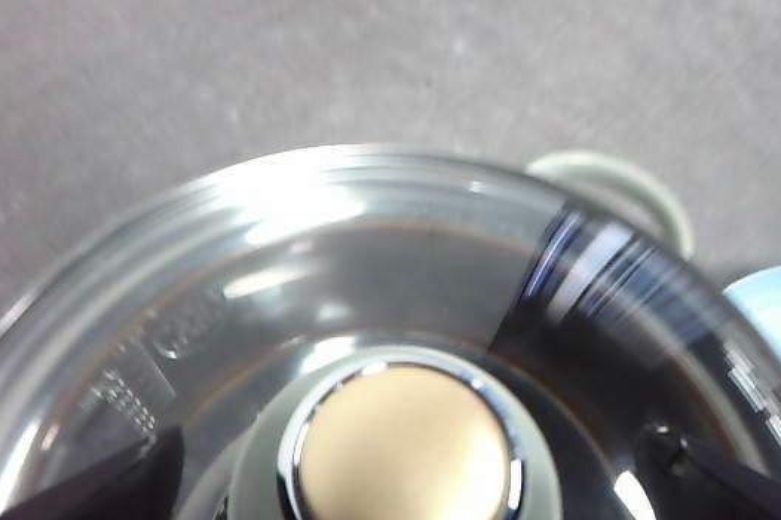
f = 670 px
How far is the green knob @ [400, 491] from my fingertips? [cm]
The fingertips are 0.9 cm from the green knob @ [400, 491].

